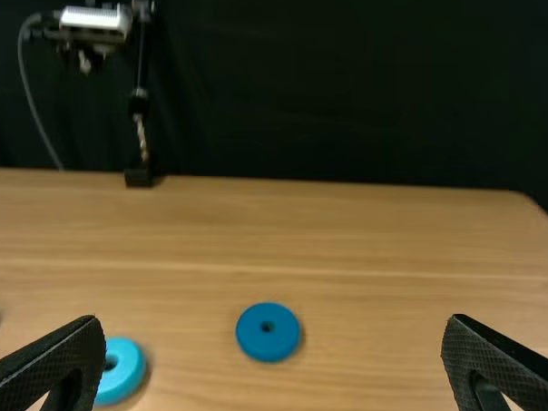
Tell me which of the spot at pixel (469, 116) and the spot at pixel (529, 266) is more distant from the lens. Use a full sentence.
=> Comparing the spot at pixel (529, 266) and the spot at pixel (469, 116), the more distant object is the spot at pixel (469, 116).
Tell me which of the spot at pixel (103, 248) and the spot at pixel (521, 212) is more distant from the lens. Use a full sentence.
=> Comparing the spot at pixel (521, 212) and the spot at pixel (103, 248), the more distant object is the spot at pixel (521, 212).
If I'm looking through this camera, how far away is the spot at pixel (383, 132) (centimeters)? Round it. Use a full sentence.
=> The spot at pixel (383, 132) has a depth from the camera of 70 centimeters.
